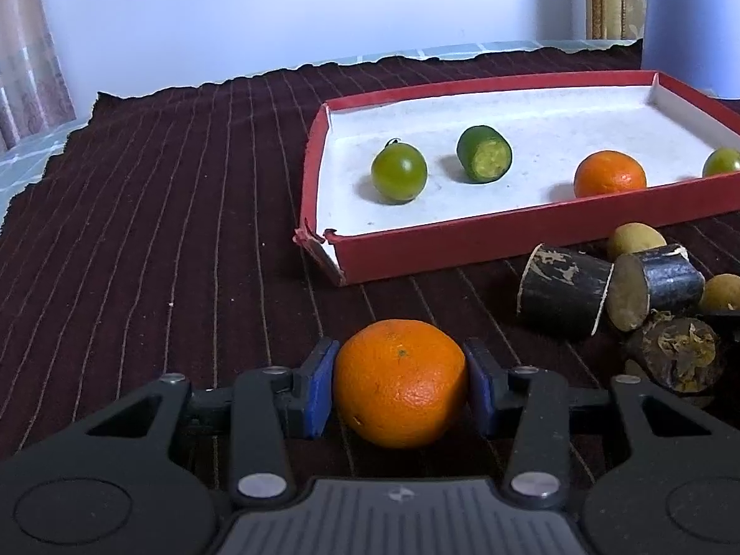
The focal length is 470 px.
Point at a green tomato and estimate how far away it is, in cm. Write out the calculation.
Position in the image: (399, 171)
Opposite edges: (379, 152), (420, 192)
Size in pixels = √((420 - 379)² + (192 - 152)²) = 57 px
Actual size ≈ 3.4 cm
Depth = focal length × actual size / size in pixels = 470 × 3.4 / 57 = 28.0 cm
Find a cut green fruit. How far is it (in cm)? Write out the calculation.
Position in the image: (482, 149)
Opposite edges: (471, 127), (497, 179)
Size in pixels = √((497 - 471)² + (179 - 127)²) = 58 px
Actual size ≈ 3.8 cm
Depth = focal length × actual size / size in pixels = 470 × 3.8 / 58 = 30.8 cm
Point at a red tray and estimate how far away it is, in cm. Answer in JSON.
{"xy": [558, 118], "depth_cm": 37.6}
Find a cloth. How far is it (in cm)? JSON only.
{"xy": [150, 256], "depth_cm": 26.8}
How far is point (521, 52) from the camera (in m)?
0.562
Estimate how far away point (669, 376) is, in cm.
13.9
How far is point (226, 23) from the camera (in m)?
0.871
